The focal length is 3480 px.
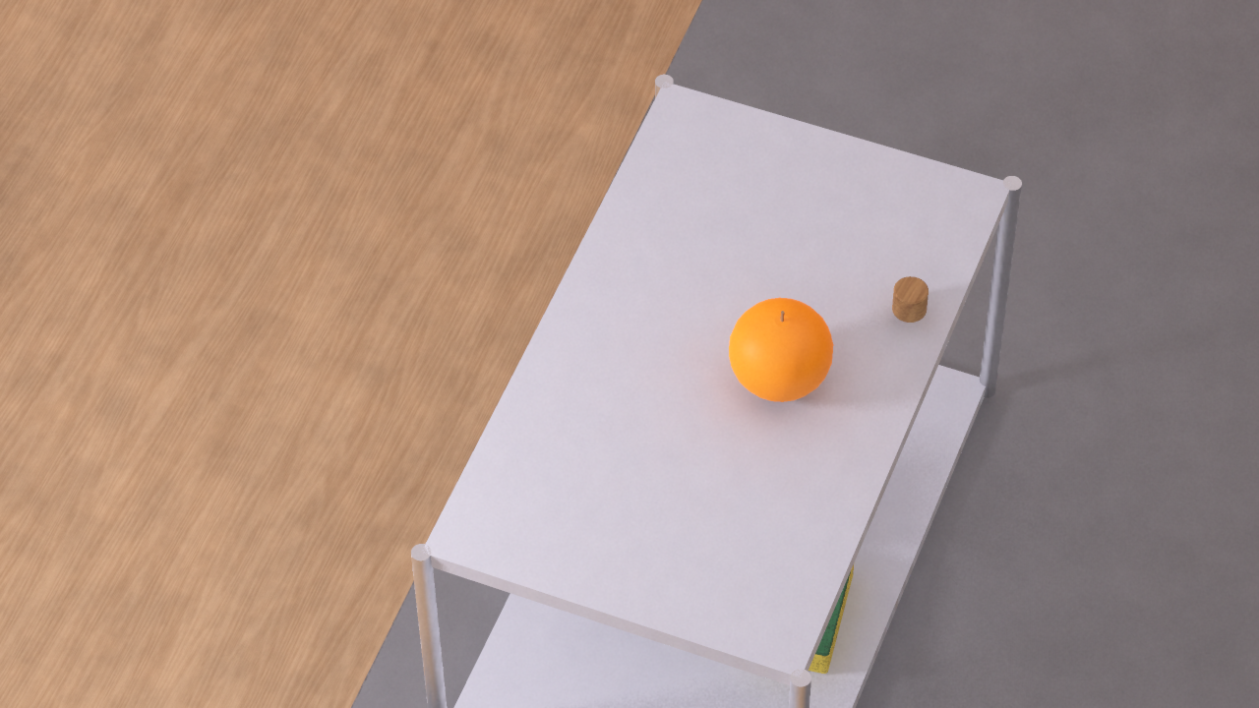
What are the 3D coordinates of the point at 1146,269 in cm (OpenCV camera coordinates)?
(44.9, -7.3, 302.9)

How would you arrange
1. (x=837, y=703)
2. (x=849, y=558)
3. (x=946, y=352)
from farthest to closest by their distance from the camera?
(x=946, y=352) → (x=837, y=703) → (x=849, y=558)

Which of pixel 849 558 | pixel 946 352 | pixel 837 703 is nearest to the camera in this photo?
pixel 849 558

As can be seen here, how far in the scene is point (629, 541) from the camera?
253.3cm

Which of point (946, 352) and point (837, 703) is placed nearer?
point (837, 703)

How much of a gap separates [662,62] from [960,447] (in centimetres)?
122.6

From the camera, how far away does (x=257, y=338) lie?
3796 millimetres

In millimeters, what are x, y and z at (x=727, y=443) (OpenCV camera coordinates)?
(73, 67, 2585)

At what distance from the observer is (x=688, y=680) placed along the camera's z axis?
2.766m

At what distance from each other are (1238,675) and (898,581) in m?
0.281

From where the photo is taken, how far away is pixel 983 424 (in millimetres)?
2932

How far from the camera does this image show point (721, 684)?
2.763m

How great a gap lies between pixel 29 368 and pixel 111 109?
37.3cm

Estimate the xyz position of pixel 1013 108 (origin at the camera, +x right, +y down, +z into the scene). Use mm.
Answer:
(346, -221, 3141)

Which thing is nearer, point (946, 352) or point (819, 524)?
point (819, 524)

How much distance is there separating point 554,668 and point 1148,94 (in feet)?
2.656

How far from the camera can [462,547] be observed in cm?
253.2

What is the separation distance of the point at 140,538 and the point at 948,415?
1.071 meters

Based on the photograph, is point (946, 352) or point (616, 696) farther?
point (946, 352)

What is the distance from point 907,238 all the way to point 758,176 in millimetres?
130

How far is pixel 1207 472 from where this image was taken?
2900 mm

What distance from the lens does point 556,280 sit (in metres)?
3.840

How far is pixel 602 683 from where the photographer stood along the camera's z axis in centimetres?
276.5
